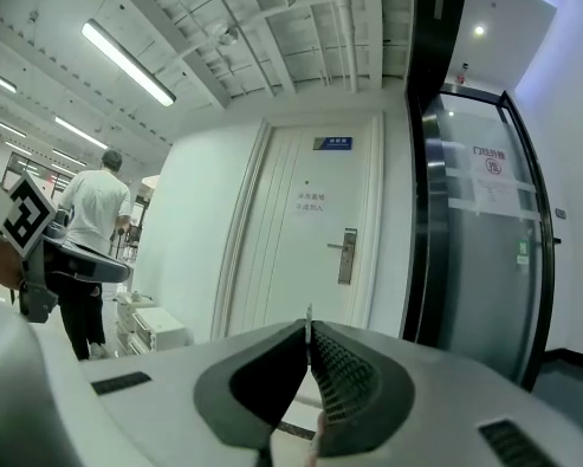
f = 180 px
Is it more than 20 cm from the camera to the surface at (316, 374)? nope
For my depth test, please say which of the surface at (177, 273) and the surface at (267, 284) is the farther object. the surface at (177, 273)
Which sits further from the lens, the surface at (471, 233) or the surface at (261, 349)? the surface at (471, 233)
The surface at (156, 213) nearer to the lens than the surface at (209, 280)? nope
